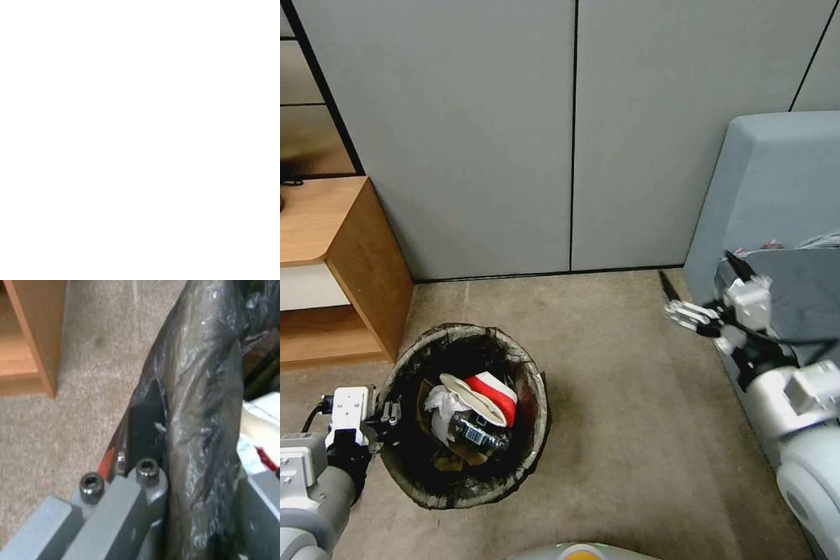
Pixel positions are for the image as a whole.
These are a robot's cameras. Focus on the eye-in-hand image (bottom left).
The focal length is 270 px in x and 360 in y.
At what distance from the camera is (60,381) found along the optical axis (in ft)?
1.977

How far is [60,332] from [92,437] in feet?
0.771

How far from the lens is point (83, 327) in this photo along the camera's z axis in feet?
2.187

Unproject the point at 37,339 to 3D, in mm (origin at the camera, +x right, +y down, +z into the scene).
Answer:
(-190, -113, 496)

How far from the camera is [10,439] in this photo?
0.545 m

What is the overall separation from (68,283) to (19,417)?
1.102ft

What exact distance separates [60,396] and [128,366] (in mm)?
156

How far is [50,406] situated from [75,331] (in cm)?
16.8

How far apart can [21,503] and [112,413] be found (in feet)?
0.700

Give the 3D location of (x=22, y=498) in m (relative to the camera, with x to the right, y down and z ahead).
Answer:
(-0.216, 0.108, 0.499)

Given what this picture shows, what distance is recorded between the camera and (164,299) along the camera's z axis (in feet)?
2.288

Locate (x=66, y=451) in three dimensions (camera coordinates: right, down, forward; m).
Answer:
(-0.144, 0.047, 0.534)

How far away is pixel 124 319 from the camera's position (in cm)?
67.4

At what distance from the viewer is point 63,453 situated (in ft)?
1.750

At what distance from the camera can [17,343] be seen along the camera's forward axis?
55.8 cm

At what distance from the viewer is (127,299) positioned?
70.3 cm

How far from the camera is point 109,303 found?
0.700 m
